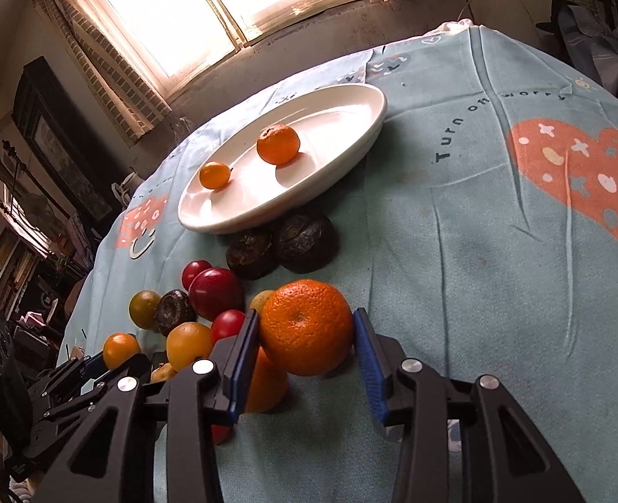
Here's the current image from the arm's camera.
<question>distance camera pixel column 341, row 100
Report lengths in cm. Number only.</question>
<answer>28.7</answer>
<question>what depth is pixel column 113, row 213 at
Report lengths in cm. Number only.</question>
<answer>137.0</answer>
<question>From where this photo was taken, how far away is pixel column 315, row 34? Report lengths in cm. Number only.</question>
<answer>77.2</answer>
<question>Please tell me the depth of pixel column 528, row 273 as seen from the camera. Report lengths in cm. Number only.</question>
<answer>9.7</answer>
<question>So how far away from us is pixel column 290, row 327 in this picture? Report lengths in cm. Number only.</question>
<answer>10.3</answer>
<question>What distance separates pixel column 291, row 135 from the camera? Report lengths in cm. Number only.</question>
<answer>25.4</answer>
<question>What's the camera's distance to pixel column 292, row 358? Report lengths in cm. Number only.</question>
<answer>10.1</answer>
